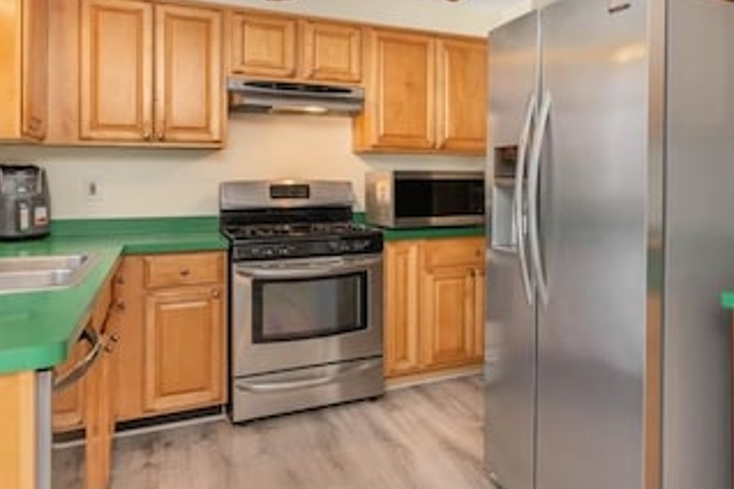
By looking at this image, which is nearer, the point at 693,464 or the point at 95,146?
the point at 693,464

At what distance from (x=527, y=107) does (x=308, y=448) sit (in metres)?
1.85

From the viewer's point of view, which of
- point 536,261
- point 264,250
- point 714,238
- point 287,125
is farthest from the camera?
point 287,125

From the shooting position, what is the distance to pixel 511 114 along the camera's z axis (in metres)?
2.29

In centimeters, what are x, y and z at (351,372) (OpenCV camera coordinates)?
(-5, 67, 358)

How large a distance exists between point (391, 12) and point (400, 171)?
1.02m

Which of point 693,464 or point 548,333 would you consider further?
point 548,333

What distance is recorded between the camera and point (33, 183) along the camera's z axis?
131 inches

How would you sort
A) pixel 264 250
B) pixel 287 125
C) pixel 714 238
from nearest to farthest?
pixel 714 238 < pixel 264 250 < pixel 287 125

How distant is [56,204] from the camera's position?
3.70 meters

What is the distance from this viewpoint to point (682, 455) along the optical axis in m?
1.80

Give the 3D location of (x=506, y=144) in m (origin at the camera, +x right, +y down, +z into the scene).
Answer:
(0.53, -0.38, 2.34)

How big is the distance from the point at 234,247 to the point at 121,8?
136 centimetres

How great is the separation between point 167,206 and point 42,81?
3.01 ft

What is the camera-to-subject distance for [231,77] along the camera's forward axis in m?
3.61

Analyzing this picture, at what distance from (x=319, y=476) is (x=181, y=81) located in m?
2.12

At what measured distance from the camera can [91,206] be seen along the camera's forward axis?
376cm

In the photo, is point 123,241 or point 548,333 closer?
point 548,333

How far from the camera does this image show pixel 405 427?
326cm

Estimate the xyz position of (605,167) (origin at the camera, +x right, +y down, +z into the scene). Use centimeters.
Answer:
(72, -23, 182)

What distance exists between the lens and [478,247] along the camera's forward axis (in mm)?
3861

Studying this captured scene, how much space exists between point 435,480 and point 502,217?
111 cm

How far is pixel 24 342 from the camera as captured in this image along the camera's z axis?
1.28 meters
